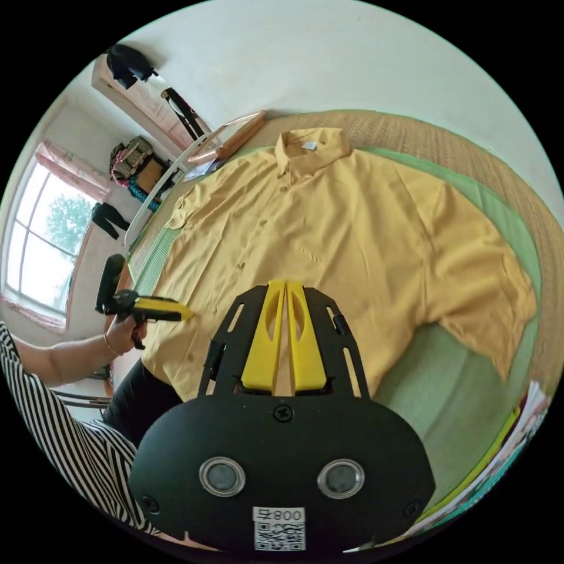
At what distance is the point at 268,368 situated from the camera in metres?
0.064

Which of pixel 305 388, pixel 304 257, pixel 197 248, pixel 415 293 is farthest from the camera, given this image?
pixel 197 248

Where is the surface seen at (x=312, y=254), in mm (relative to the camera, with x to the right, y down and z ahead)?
(47, -52, 275)

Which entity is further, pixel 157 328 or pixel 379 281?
pixel 157 328

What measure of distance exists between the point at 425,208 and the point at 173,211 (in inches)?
33.54

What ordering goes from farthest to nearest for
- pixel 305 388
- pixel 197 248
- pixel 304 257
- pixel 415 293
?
pixel 197 248, pixel 304 257, pixel 415 293, pixel 305 388

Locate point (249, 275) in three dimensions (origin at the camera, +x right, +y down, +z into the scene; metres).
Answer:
(-0.068, -0.020, 0.312)

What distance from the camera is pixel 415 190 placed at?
0.225m

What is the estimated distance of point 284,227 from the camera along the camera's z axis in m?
0.319

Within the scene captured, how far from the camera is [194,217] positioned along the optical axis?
17.80 inches

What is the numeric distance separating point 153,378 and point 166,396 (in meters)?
0.060

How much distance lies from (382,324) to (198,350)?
338 millimetres

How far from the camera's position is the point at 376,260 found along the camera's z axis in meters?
0.229

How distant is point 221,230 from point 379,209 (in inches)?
14.33

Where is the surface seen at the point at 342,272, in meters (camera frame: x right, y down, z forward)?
(0.088, -0.019, 0.246)

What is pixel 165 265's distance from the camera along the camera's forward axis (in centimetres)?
45.3

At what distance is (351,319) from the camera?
0.220m

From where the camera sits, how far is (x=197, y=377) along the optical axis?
0.934 ft

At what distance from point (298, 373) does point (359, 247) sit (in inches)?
9.34

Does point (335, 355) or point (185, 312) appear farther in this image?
point (185, 312)

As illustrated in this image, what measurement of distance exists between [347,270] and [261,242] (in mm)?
180

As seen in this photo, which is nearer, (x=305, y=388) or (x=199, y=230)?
(x=305, y=388)

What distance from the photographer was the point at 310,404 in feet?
0.154
